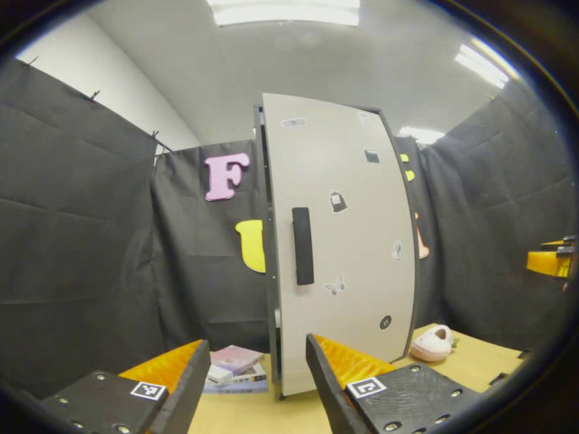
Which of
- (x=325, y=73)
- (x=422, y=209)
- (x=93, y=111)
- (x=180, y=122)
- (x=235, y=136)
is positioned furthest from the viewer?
(x=235, y=136)

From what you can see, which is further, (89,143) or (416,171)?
(416,171)

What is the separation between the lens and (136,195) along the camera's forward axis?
3.291 ft

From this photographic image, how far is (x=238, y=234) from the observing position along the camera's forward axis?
3.746 feet

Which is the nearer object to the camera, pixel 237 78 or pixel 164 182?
pixel 164 182

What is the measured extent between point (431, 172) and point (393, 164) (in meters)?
1.010

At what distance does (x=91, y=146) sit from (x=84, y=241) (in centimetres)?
53.4

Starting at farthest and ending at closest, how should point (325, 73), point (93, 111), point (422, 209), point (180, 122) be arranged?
point (180, 122), point (325, 73), point (422, 209), point (93, 111)

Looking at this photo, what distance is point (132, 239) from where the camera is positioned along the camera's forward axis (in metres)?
0.911

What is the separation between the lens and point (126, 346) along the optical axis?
612 millimetres

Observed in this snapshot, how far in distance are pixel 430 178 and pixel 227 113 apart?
2.635 m

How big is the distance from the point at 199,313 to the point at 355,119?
116.7cm

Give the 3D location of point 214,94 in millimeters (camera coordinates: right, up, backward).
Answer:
(-855, 1754, -2176)

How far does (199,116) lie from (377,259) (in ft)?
10.189

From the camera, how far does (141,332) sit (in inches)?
29.29

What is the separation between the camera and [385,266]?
1.383 ft

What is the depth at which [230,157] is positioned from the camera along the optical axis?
52.05 inches

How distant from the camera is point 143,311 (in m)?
0.816

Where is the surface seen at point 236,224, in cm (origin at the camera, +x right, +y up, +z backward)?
(-29.2, -4.4, -116.4)

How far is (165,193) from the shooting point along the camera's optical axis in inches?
45.78

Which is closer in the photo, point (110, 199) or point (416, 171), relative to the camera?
point (110, 199)

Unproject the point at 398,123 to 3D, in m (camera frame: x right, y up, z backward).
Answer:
(1.649, 1.530, -2.595)

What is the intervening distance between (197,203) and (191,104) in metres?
2.038
